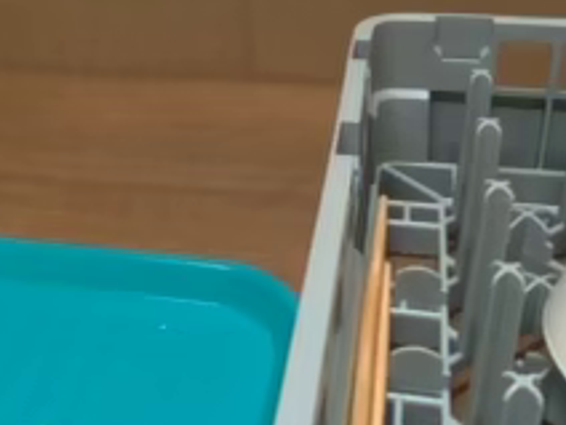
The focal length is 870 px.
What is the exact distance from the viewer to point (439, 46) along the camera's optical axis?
1.475 ft

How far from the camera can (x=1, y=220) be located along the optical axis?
468mm

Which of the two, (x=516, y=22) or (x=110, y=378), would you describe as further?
(x=516, y=22)

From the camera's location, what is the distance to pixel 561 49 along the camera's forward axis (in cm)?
44.2

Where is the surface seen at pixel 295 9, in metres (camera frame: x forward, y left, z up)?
(0.599, -0.008, 0.141)

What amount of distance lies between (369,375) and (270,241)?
0.502 feet

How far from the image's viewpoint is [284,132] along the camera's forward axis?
560 mm

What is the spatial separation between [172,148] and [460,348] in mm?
249

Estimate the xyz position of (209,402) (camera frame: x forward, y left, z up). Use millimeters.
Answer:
(351, 30, -76)

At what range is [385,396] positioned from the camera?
0.32 metres

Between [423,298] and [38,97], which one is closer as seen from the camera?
[423,298]

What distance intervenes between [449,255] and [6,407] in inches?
8.85

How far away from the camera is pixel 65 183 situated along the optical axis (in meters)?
0.50

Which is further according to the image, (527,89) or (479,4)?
(479,4)

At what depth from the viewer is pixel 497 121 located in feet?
1.51

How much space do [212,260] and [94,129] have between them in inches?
6.87

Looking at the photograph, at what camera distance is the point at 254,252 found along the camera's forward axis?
444 mm
